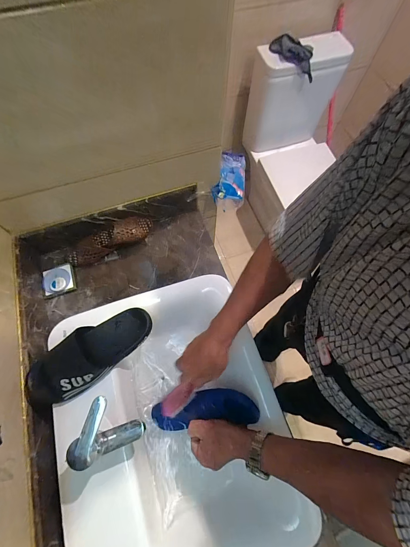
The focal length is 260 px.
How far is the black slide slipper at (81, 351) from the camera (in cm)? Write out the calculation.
Edges: (29, 400), (146, 311)
Physical span parallel to the image plane ≈ 30.8 cm
Apparent span = √((146 - 29)² + (400 - 311)²) = 147 px
Depth = focal length × physical span / apparent span = 260 × 30.8 / 147 = 54.5 cm
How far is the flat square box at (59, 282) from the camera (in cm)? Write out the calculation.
Edges: (42, 286), (74, 276)
Physical span parallel to the image plane ≈ 9.5 cm
Apparent span = √((74 - 42)² + (286 - 276)²) = 34 px
Depth = focal length × physical span / apparent span = 260 × 9.5 / 34 = 72.6 cm
